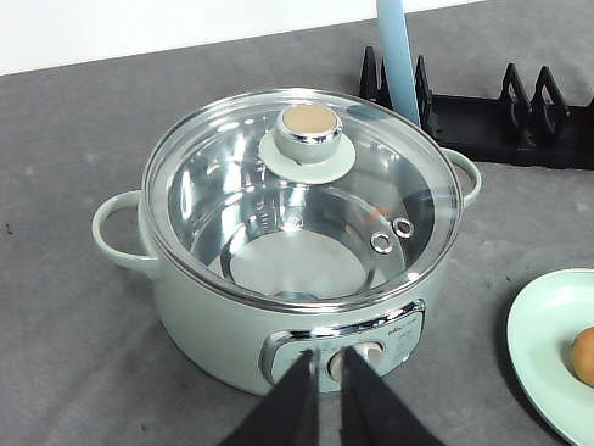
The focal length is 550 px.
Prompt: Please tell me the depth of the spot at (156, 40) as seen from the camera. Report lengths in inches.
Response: 32.0

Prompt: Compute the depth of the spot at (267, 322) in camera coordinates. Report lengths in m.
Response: 0.355

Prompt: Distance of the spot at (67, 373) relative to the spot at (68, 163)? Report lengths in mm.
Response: 269

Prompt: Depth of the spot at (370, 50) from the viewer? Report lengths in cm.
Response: 72.0

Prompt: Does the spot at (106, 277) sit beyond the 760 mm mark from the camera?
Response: No.

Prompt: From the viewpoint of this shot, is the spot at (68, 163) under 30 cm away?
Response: No.

